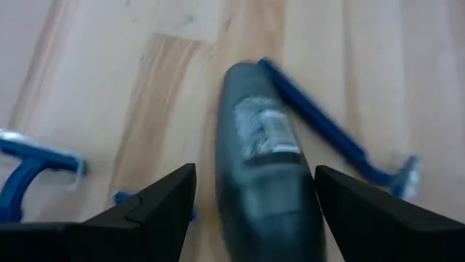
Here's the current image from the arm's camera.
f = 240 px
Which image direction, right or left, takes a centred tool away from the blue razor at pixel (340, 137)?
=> left
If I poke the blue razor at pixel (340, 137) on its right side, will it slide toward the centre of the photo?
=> yes
